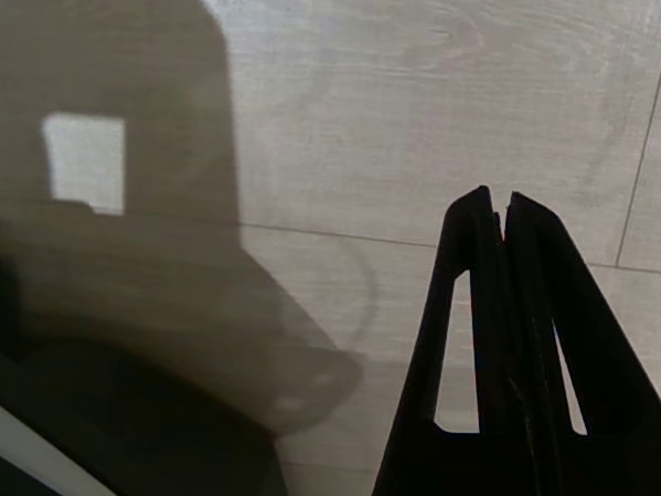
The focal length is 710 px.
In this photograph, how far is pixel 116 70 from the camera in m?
0.461

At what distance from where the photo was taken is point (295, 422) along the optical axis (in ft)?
1.781

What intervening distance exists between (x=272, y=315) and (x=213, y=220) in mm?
78

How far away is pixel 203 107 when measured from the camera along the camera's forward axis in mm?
461

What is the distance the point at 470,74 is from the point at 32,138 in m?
0.281

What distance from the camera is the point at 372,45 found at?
42.9 cm

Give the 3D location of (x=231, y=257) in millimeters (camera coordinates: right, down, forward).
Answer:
(-64, 7, 498)

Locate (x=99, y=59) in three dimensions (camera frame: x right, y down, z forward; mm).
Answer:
(-137, -115, 459)

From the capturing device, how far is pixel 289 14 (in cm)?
43.0

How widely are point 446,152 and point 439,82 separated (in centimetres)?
4.5

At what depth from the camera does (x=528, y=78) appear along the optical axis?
41.9 cm

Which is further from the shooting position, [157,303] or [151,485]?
[157,303]

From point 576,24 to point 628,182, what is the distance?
0.347ft

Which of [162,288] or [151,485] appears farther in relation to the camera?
[162,288]

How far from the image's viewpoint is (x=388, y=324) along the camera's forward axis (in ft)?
1.644

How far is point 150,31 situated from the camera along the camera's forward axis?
0.448 m

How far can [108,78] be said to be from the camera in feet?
1.520

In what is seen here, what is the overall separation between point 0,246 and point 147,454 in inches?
7.12

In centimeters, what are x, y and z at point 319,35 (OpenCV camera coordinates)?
(-0.5, -12.7, 43.2)

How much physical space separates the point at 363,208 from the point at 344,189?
0.017 metres
